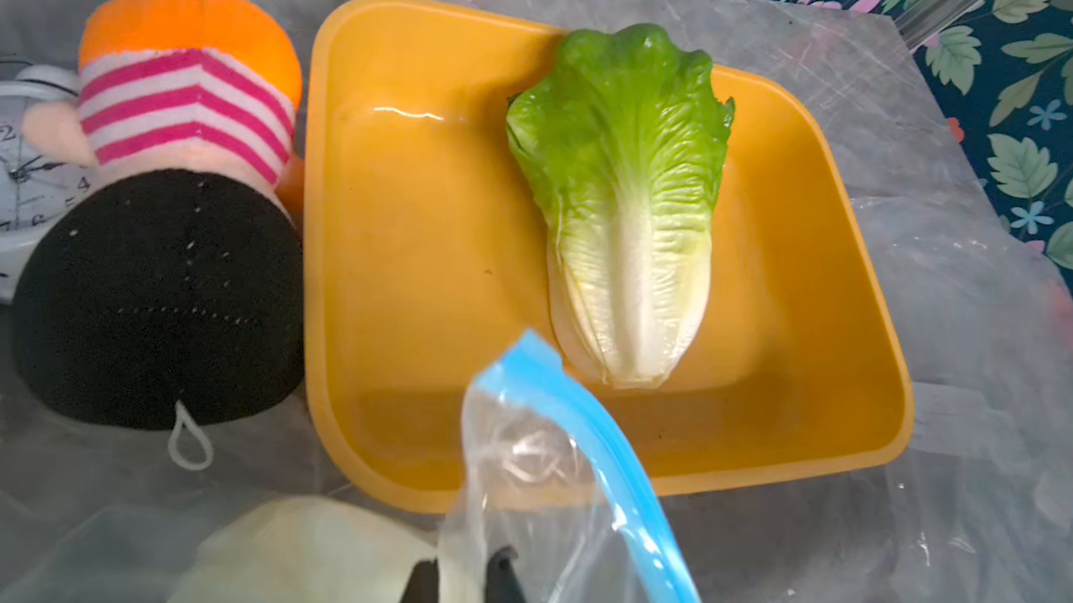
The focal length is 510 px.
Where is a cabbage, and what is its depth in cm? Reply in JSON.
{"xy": [623, 127], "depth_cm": 27.0}
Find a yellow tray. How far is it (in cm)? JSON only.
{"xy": [785, 398], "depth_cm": 34.9}
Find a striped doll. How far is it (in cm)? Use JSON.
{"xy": [157, 300], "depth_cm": 17.4}
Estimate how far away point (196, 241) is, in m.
0.18
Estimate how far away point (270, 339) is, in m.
0.19
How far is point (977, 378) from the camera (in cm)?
43.2
